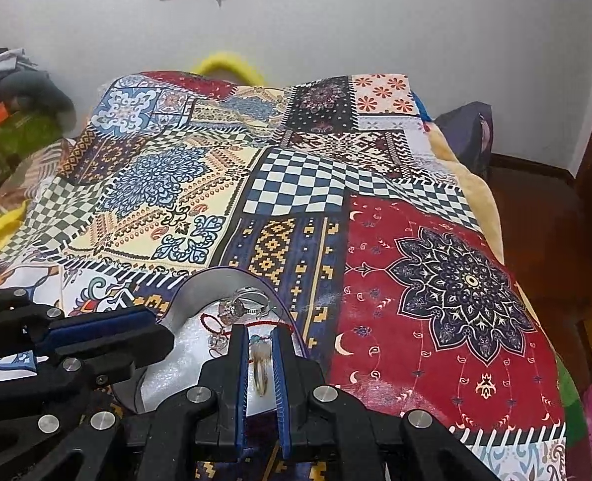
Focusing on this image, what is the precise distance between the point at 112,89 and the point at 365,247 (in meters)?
0.628

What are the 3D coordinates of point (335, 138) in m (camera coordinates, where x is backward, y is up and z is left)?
(-0.540, 0.186, -0.076)

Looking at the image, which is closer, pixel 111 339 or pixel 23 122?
pixel 111 339

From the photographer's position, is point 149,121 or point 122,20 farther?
point 122,20

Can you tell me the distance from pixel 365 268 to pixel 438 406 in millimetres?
101

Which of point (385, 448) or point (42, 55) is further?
point (42, 55)

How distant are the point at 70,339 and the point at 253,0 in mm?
1358

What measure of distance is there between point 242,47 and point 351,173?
3.757 ft

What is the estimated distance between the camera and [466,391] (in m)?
0.130

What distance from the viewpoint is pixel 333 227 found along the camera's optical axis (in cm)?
22.9

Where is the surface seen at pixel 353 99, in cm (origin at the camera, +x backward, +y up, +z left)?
(-57.8, 28.8, -12.4)

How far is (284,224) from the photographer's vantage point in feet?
0.798

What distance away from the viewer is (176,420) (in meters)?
0.062

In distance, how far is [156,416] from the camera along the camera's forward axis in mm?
62

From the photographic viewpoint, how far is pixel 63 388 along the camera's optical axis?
68 millimetres

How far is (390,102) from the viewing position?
56.4 cm

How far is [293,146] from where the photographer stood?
495mm
